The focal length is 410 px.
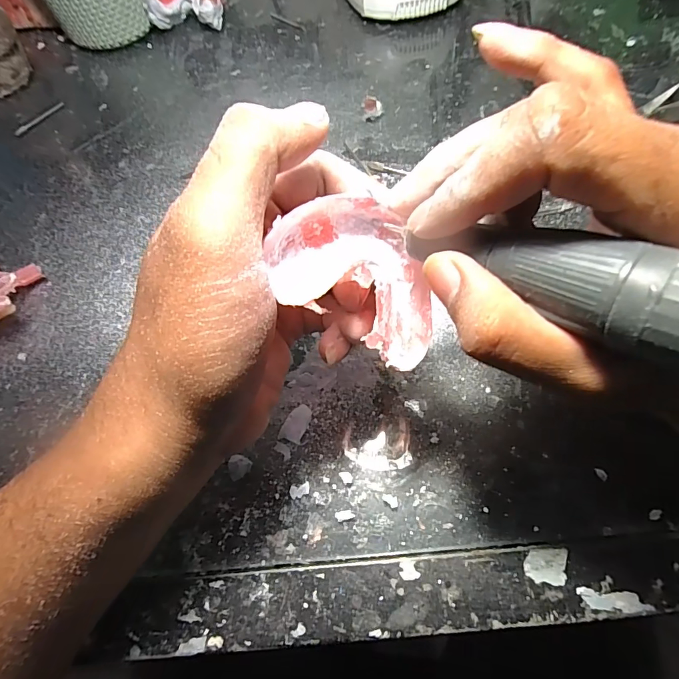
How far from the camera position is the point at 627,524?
18.8 centimetres

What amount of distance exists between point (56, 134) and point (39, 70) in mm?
101

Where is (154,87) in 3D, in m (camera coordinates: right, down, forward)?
(-0.161, -0.221, 0.389)

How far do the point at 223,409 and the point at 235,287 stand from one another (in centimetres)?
4.0

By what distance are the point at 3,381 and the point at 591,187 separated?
1.036ft

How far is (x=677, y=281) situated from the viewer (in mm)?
86

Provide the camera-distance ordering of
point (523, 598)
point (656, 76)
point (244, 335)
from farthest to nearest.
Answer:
point (656, 76) → point (523, 598) → point (244, 335)

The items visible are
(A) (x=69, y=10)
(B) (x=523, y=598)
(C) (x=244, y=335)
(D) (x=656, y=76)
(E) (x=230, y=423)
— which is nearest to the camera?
(C) (x=244, y=335)

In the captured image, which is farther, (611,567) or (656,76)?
(656,76)

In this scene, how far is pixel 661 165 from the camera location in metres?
0.088

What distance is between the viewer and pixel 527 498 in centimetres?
19.7

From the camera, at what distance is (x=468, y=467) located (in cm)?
20.8

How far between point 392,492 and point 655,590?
0.129 m

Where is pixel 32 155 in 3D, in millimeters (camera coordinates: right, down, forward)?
(-246, -147, 360)

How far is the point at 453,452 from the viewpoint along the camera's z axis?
21.3 centimetres

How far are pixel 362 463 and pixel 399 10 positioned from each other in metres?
0.399

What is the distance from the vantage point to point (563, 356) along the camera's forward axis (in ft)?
0.353

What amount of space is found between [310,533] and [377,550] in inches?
1.37

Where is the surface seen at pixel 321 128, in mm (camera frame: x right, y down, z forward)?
(-5, -68, 138)

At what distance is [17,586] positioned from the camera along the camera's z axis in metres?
0.129

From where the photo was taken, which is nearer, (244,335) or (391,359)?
(244,335)

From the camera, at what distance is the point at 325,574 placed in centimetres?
19.6
